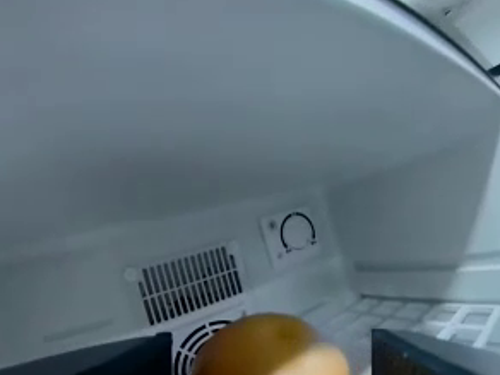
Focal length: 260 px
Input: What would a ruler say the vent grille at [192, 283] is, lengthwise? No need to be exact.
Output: It measures roughly 9 centimeters.
